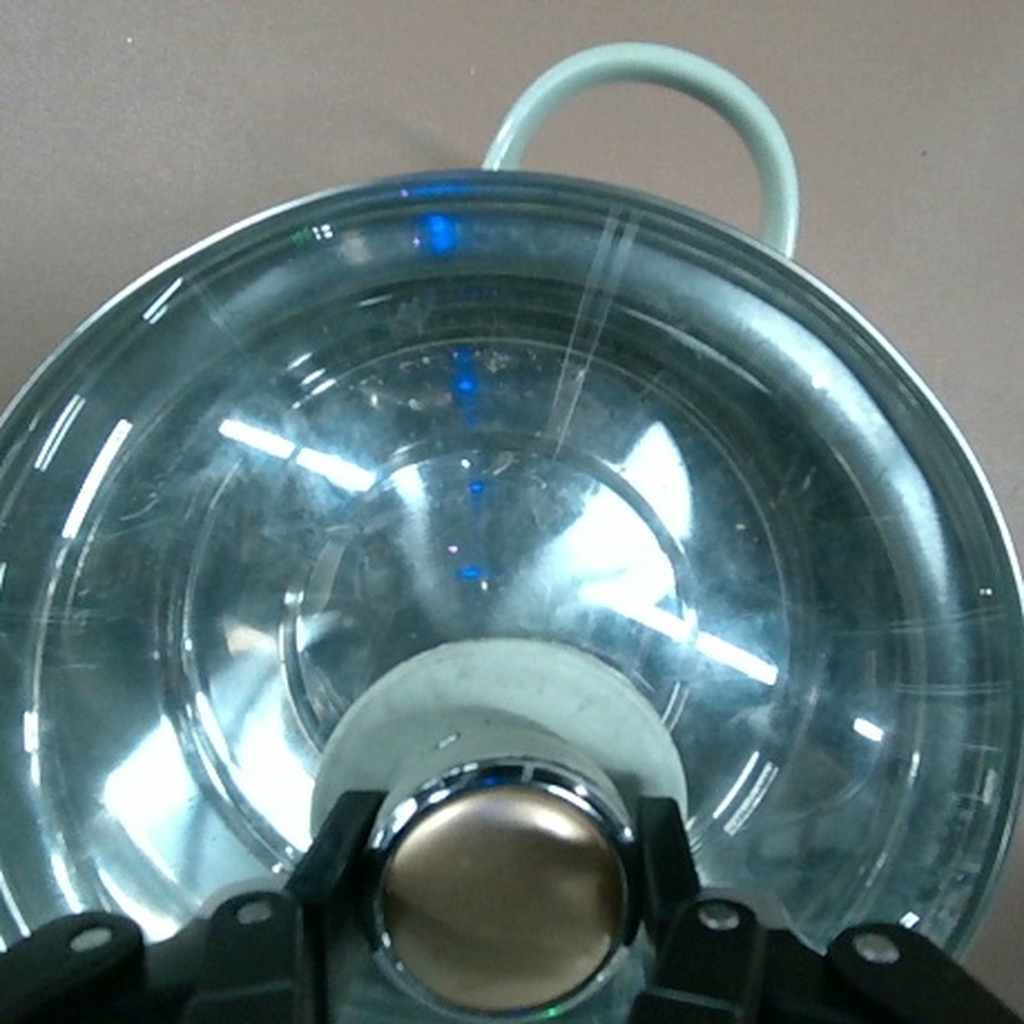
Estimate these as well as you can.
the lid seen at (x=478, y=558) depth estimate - 207 millimeters
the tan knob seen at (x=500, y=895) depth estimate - 125 millimeters
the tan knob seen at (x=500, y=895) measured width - 36 millimeters
